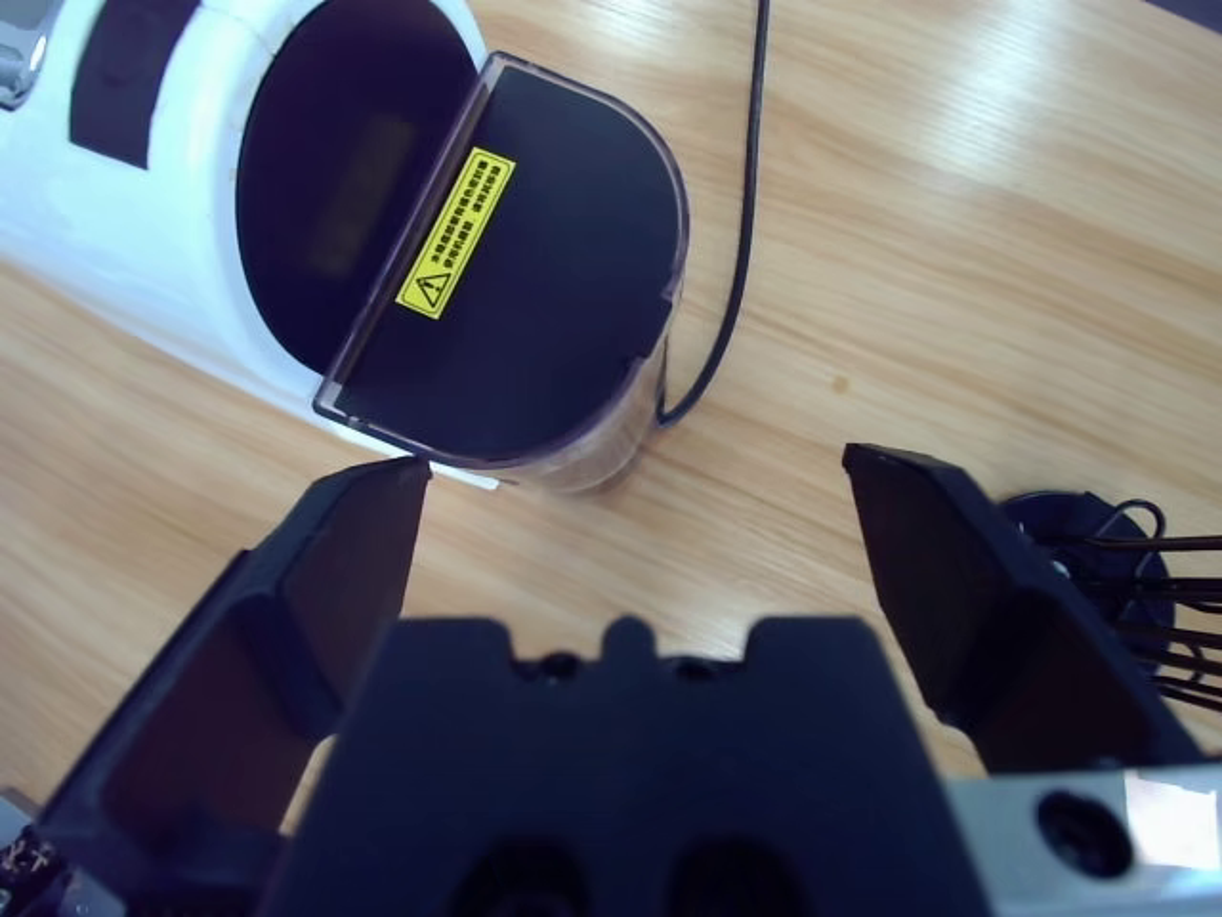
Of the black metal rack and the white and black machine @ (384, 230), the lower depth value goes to the white and black machine.
